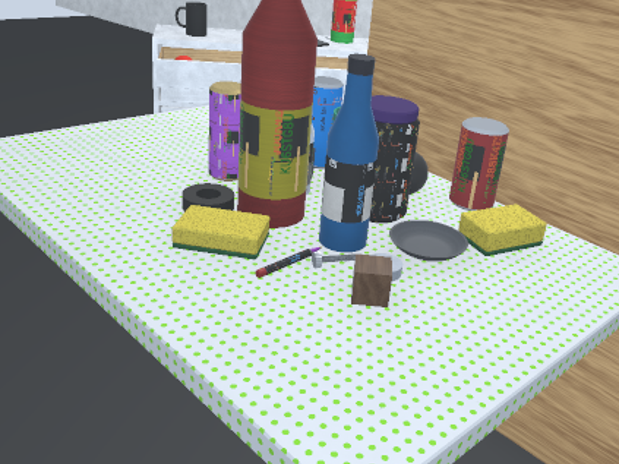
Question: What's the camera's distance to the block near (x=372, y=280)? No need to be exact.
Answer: In camera coordinates, the block near (x=372, y=280) has a depth of 71 centimeters.

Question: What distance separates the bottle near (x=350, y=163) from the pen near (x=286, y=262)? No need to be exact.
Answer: From the bottle near (x=350, y=163) to the pen near (x=286, y=262) it is 13 centimeters.

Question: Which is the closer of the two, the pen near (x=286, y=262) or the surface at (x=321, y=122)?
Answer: Looking at the pen near (x=286, y=262) and the surface at (x=321, y=122), the camera sits closer to the pen near (x=286, y=262).

